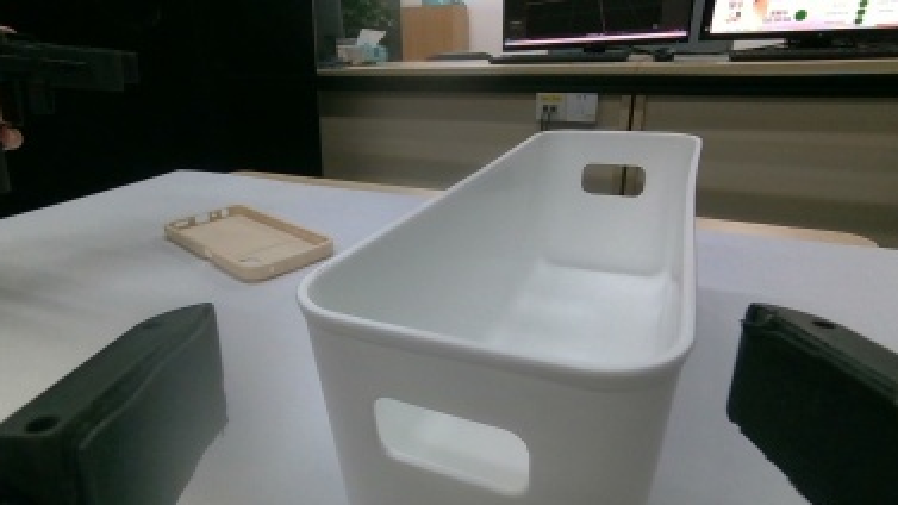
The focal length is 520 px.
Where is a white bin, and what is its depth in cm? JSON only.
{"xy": [501, 320], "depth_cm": 31.2}
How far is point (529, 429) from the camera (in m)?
0.116
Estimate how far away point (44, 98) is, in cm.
33.8
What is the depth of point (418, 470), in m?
0.141
